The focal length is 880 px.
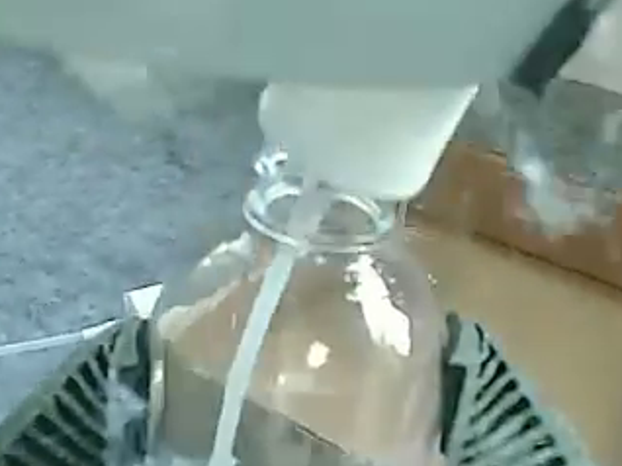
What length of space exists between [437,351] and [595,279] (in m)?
0.253

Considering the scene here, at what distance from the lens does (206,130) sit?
17.02 inches

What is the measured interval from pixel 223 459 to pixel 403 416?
24 mm

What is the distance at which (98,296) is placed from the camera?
339mm

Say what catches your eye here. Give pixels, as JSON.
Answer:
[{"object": "clear bottle", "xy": [294, 396]}]

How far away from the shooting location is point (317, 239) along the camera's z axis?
11.1 cm

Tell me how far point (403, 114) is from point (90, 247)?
0.913 feet

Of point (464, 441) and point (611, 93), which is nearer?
point (464, 441)

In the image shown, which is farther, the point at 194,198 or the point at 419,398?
the point at 194,198

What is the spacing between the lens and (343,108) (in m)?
0.100

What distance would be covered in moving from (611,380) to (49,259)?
0.218 meters

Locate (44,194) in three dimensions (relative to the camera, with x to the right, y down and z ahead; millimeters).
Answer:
(-117, -17, 388)

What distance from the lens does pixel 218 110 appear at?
44.8 centimetres

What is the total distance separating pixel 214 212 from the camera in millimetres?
381

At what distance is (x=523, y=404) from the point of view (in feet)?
0.343

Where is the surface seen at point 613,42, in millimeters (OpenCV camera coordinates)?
(162, -102, 464)

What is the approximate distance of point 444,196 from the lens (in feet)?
1.215
